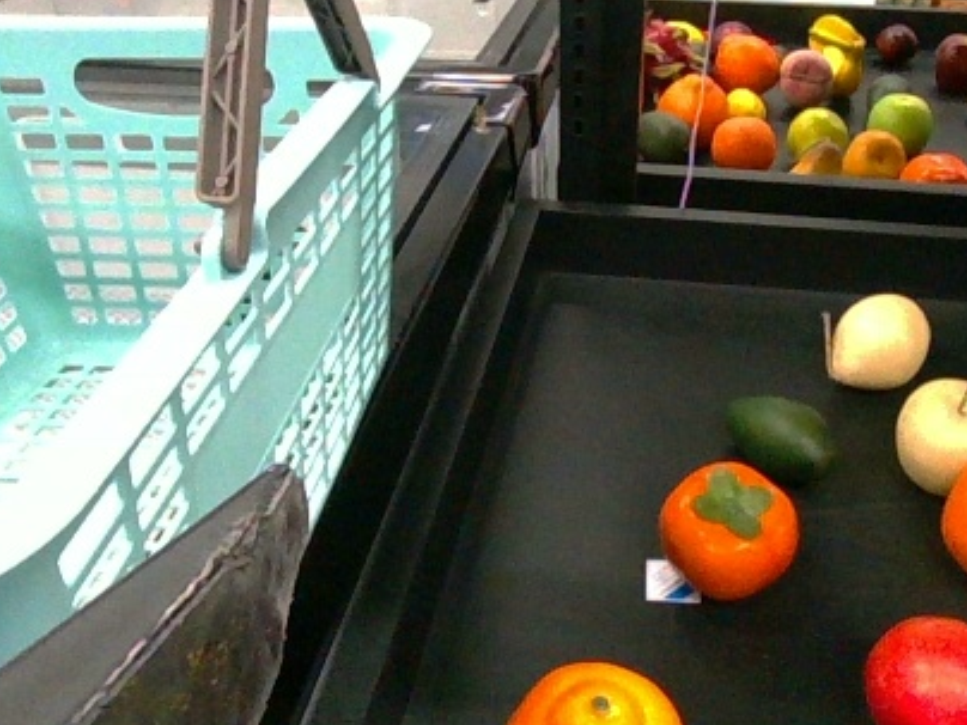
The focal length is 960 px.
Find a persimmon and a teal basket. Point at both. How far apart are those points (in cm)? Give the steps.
Persimmon: pixel (726, 527), depth ≈ 58.4 cm
Teal basket: pixel (49, 321), depth ≈ 54.3 cm
Offset across the image ≈ 41.3 cm
Depth offset = 58.4 − 54.3 = 4.1 cm
Total distance = √(offset across the image² + depth offset²) = √(41.3² + 4.1²) = 41.5 cm
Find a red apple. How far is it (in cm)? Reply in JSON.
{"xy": [939, 697], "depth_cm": 48.5}
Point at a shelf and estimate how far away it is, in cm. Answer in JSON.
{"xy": [551, 417], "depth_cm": 76.7}
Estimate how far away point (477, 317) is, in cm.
77.2
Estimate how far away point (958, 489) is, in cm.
62.6
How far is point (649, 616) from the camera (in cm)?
59.8
